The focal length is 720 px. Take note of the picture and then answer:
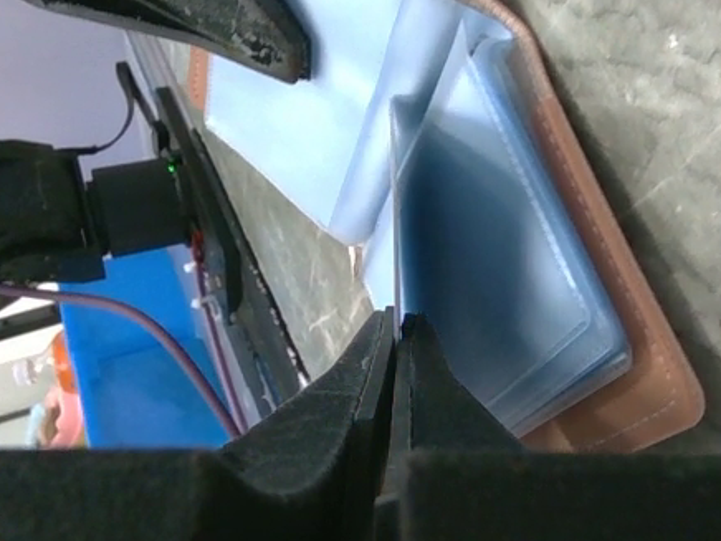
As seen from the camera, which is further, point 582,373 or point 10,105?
point 10,105

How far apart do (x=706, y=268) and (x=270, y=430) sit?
2.60 inches

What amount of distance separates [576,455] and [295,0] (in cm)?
14.6

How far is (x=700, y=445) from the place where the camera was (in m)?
0.111

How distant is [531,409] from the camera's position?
128 mm

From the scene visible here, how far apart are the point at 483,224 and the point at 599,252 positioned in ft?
0.085

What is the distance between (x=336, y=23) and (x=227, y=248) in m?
0.300

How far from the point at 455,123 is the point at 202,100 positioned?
108 millimetres

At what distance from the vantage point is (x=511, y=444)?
3.15 inches

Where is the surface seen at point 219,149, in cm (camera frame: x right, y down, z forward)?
(-8.4, -7.3, 44.1)

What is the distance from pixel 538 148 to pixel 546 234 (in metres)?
0.016

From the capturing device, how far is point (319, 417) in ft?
0.297

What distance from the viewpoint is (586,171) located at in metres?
0.117

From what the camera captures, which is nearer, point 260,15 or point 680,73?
point 680,73

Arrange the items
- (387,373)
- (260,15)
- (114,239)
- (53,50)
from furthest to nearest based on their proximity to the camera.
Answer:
1. (53,50)
2. (114,239)
3. (260,15)
4. (387,373)

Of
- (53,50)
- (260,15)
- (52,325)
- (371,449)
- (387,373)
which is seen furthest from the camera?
(52,325)

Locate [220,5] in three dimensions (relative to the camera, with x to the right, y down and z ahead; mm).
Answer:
(-32, -61, 166)

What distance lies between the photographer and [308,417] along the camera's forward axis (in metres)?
0.091

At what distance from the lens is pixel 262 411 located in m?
0.463

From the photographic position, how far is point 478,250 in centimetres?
13.7

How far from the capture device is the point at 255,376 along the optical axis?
1.526ft

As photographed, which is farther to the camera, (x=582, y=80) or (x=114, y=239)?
(x=114, y=239)

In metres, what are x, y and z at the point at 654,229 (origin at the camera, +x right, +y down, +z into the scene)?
(0.047, -0.007, 0.110)
